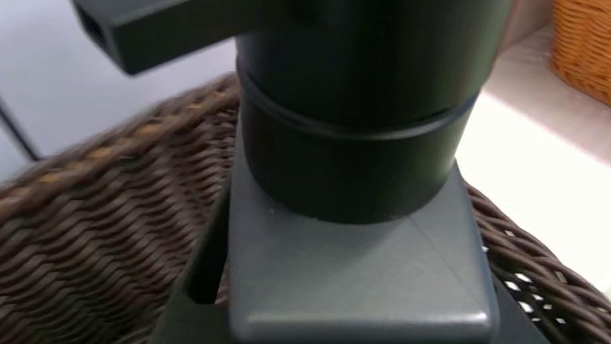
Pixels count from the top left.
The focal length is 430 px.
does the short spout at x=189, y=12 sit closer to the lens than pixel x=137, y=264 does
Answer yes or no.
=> yes
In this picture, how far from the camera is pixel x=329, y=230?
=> 72 mm
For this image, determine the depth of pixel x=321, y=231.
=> 72 mm
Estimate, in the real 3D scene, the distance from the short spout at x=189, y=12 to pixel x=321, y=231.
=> 41 mm
